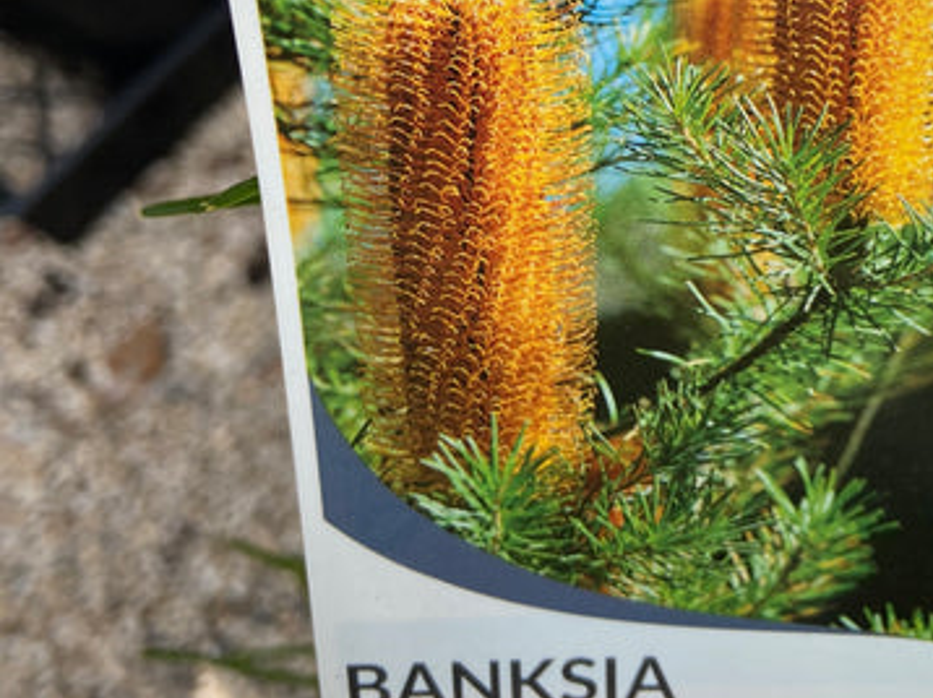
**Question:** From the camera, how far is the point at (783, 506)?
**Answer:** 29.6 cm.

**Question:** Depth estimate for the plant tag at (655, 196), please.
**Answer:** 27.4 cm.

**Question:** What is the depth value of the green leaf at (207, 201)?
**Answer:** 27.5 cm.

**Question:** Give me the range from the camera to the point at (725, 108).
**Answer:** 26.8 cm.

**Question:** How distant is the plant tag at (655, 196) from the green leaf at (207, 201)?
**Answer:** 5.3 cm.

